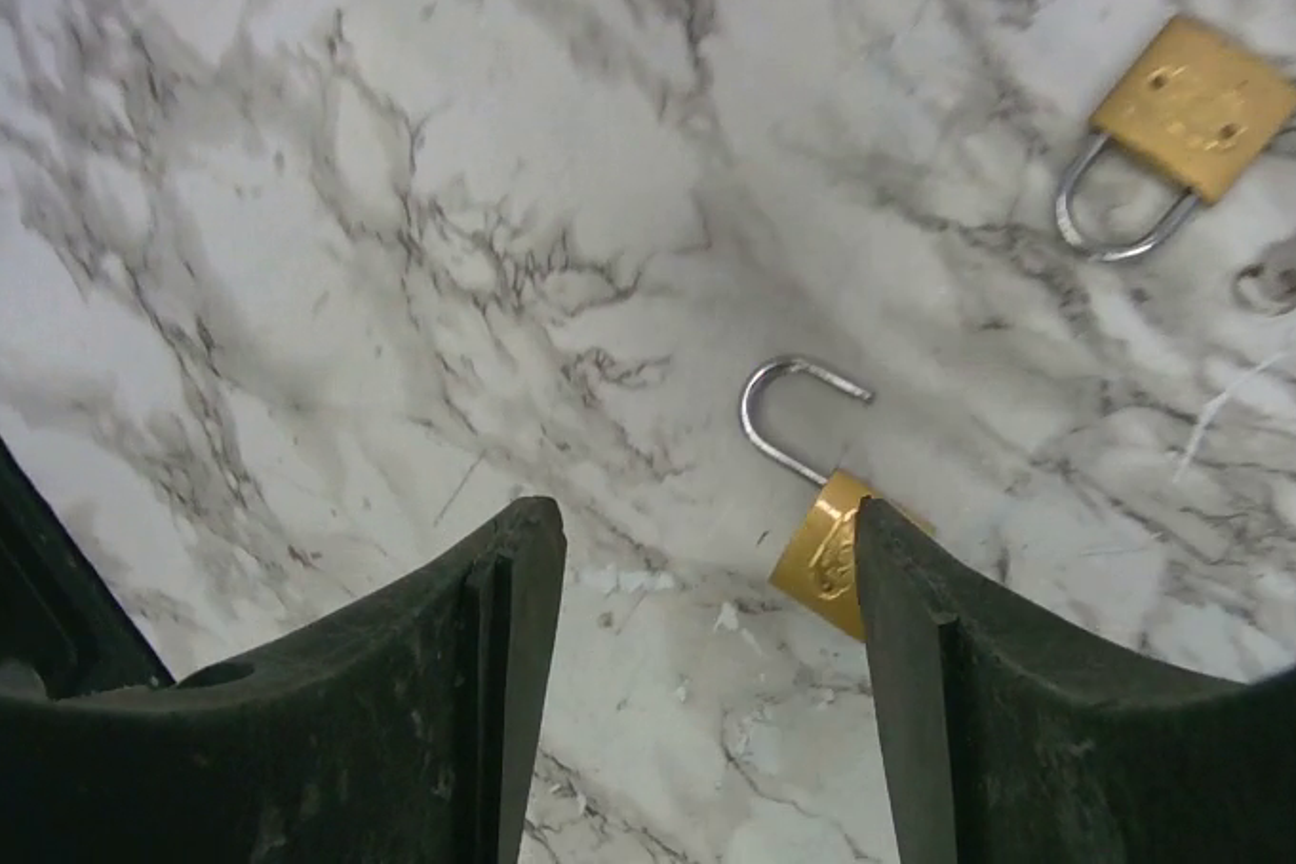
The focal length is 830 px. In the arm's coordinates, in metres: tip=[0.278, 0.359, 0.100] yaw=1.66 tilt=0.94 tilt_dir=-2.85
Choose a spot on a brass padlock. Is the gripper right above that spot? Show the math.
Brass padlock: pixel (1197, 107)
Spot straight below the gripper: (800, 491)
Gap right in the image: about 0.101 m
Gap up in the image: about 0.092 m
Image right, in the arm's axes = (cos(yaw), sin(yaw)) = (cos(1.66), sin(1.66)) = (-0.089, 0.996)
Image up, in the arm's axes = (-sin(yaw), cos(yaw)) = (-0.996, -0.089)
Move = gap right * image right + gap up * image up = 0.101 * (-0.089, 0.996) + 0.092 * (-0.996, -0.089) = (-0.101, 0.092) m
Target = tip + move = (0.278, 0.359) + (-0.101, 0.092) = (0.177, 0.451) m
Length of the move = sqrt((-0.101)^2 + 0.092^2) = 0.137 m
Lined up (within 0.02 m)? 0.137 >= 0.02, so no
